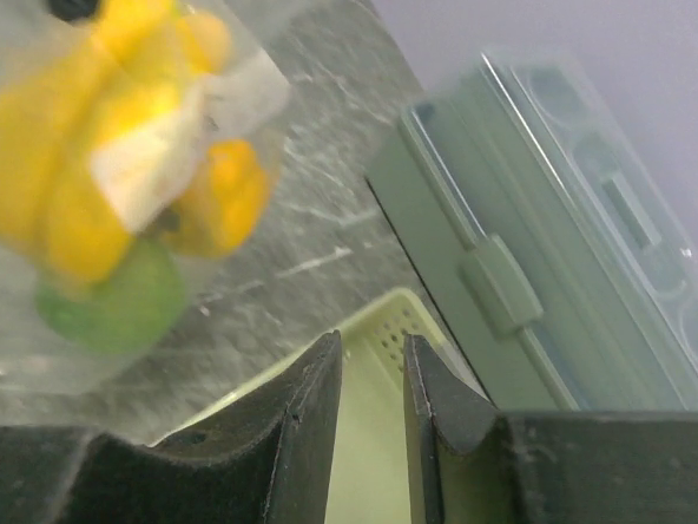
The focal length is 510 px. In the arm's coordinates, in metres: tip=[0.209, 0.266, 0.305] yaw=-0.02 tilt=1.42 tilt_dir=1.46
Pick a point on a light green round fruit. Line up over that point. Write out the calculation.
Light green round fruit: at (113, 309)
Going straight down, the gripper lands at: (163, 481)
Error right in the picture ≈ -0.066 m
Error up in the picture ≈ 0.054 m
Picture right, in the arm's axes = (cos(yaw), sin(yaw)) = (cos(-0.02), sin(-0.02)) = (1.000, -0.020)
Picture up, in the arm's axes = (-sin(yaw), cos(yaw)) = (0.020, 1.000)
Move = error right × picture right + error up × picture up = -0.066 × (1.000, -0.020) + 0.054 × (0.020, 1.000) = (-0.065, 0.055) m
New position = tip + move = (0.209, 0.266) + (-0.065, 0.055) = (0.144, 0.321) m
Distance to move = √((-0.065)² + 0.055²) = 0.085 m
Already lined up (within 0.02 m)? 0.085 ≥ 0.02, so no
